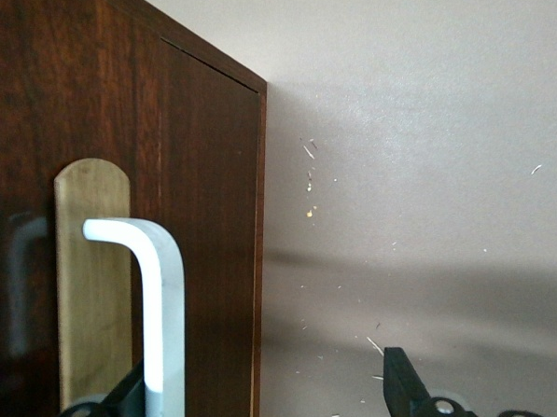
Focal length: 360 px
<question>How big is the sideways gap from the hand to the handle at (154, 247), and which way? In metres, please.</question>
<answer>left 0.038</answer>
